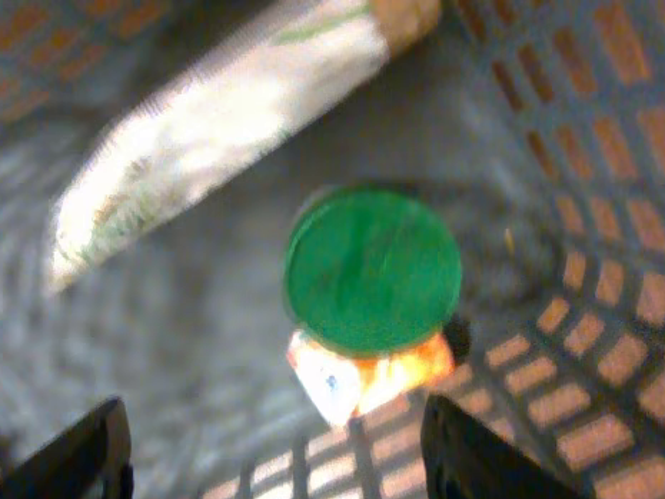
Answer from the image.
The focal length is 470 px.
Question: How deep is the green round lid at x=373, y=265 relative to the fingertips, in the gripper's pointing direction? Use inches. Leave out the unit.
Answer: 3.1

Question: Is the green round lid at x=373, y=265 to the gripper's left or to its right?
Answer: right

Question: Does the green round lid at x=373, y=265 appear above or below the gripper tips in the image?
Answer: above

